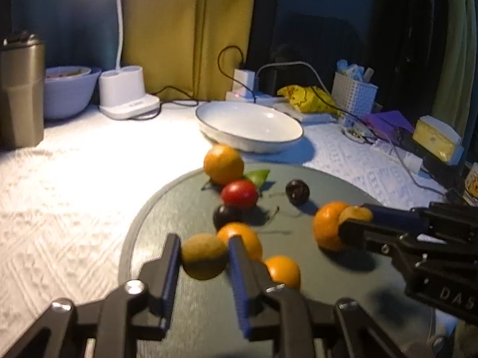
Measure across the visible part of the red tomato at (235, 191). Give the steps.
Actual span ≈ 3.4 cm
Opposite edges: (222, 188), (257, 197)
Apparent span = √((257 − 222)² + (197 − 188)²) = 36 px
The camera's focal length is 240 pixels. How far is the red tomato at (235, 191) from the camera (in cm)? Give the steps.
Depth = focal length × actual span ÷ apparent span = 240 × 3.4 ÷ 36 = 22.7 cm
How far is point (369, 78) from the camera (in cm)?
50.1
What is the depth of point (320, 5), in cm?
52.9
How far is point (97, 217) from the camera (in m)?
0.206
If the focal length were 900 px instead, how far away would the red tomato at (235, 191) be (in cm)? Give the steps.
Depth = focal length × actual span ÷ apparent span = 900 × 3.4 ÷ 36 = 85.0 cm
